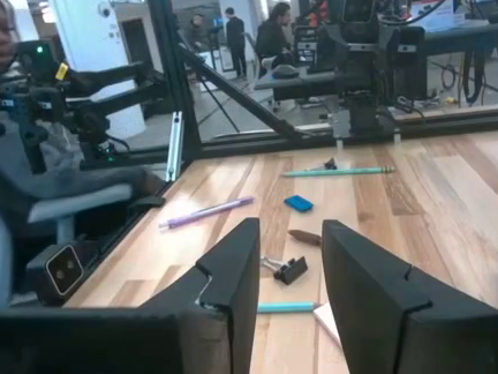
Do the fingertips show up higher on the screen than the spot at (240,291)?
yes

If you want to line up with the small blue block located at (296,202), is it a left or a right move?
right

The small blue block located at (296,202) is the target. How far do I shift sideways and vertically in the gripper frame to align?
46 mm to the right; 174 mm down

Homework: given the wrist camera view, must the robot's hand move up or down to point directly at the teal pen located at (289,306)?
down

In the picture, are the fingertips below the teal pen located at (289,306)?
no

